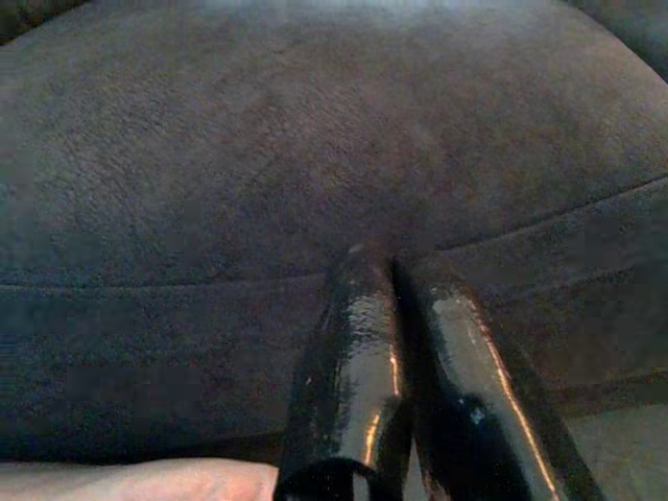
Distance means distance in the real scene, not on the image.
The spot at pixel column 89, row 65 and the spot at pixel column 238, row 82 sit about three inches from each other.
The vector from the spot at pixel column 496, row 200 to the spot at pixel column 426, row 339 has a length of six inches.
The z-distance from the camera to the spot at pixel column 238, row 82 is eight inches.
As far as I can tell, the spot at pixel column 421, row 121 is eight inches from the camera.
